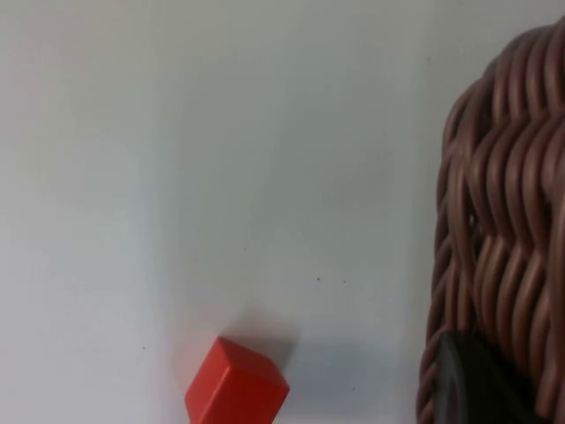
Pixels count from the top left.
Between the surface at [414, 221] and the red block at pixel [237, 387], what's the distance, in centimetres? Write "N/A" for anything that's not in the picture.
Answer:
11.0
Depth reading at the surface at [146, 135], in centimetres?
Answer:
20.4
